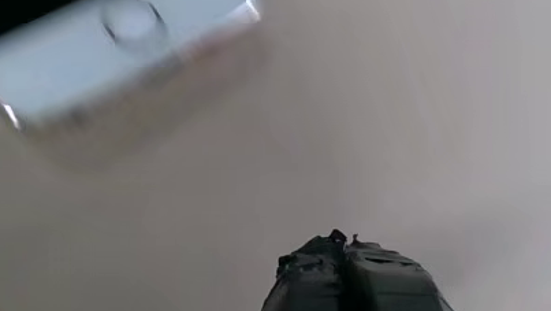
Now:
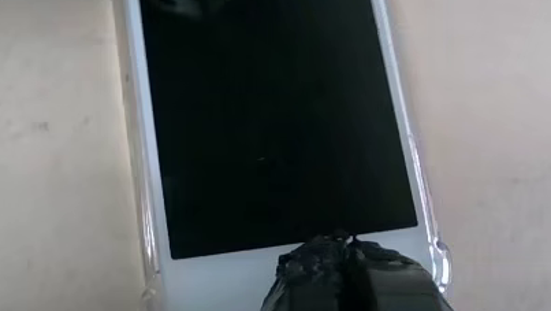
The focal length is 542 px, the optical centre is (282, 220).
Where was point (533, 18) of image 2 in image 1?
out of view
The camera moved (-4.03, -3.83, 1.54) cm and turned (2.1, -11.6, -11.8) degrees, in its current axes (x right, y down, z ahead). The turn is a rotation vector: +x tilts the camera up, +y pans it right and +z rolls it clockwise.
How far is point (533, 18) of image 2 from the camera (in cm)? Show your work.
Match in image 1: out of view, so can't triangulate
Depth ≈ 12.5 cm
